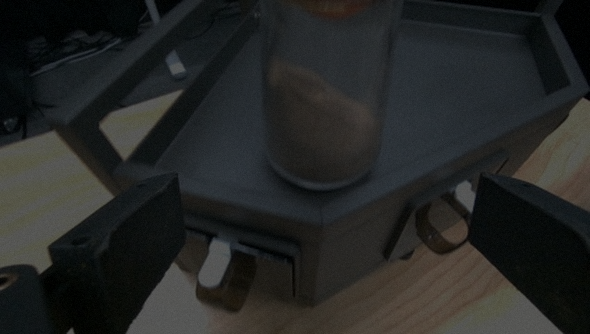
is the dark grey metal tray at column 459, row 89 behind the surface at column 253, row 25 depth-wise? Nope.
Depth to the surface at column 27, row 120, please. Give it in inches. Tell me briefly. Estimated at 62.1 inches.
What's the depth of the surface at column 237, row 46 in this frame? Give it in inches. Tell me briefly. Somewhere near 9.9 inches.
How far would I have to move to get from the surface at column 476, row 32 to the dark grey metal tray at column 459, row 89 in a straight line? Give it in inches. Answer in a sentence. It comes to 3.7 inches.
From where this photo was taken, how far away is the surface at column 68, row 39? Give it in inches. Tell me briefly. Looks like 86.1 inches.
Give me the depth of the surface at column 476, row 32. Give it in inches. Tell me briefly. Looks like 10.7 inches.
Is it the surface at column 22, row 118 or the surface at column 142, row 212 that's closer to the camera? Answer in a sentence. That would be the surface at column 142, row 212.
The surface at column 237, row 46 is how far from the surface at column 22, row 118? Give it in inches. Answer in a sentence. They're about 75.6 inches apart.
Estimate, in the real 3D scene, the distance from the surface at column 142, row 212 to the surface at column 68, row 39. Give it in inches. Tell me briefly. Straight line: 111.0 inches.
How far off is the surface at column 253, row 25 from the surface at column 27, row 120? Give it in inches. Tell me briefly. About 74.7 inches apart.
